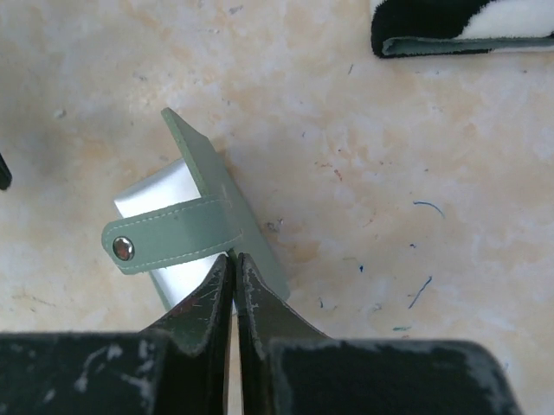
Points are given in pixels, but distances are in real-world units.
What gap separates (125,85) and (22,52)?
86mm

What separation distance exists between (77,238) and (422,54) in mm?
263

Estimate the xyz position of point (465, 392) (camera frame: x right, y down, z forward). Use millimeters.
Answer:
(16, 15, 32)

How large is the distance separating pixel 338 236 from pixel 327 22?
0.15m

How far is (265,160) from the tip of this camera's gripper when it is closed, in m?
0.12

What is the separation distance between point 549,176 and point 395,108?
0.10 meters

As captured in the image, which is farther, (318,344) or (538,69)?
(538,69)

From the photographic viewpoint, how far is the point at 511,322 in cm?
24.1

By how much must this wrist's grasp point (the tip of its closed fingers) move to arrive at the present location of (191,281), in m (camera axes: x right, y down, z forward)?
(-0.032, 0.020, 0.059)

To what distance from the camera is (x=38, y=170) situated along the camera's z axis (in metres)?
0.25

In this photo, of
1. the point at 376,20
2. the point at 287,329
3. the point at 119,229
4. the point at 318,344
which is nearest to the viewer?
the point at 318,344

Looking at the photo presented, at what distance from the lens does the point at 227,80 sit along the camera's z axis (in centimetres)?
25.6

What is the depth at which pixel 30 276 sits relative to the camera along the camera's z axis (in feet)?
0.80

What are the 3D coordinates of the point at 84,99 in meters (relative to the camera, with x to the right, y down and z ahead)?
(-0.137, -0.077, 0.255)

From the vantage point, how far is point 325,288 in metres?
0.24

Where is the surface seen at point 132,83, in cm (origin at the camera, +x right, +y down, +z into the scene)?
(-10.2, -8.8, 25.6)

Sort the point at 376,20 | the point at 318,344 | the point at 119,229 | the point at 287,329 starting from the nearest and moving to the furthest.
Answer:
1. the point at 318,344
2. the point at 287,329
3. the point at 119,229
4. the point at 376,20

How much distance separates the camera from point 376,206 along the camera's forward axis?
24.8 centimetres

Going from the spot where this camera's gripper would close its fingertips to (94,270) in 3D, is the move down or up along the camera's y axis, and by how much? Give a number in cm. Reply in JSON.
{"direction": "down", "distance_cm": 2.1}

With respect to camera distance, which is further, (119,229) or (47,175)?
(47,175)

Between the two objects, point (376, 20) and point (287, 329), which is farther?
point (376, 20)

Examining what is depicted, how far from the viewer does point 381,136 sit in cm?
25.2

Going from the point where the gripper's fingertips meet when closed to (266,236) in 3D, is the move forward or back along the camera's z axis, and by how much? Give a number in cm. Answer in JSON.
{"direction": "forward", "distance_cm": 9.8}

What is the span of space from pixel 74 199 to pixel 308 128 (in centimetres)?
16.8

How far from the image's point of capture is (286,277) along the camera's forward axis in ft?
0.80

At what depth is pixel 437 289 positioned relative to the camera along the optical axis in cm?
24.3

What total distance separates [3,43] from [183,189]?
0.660 ft
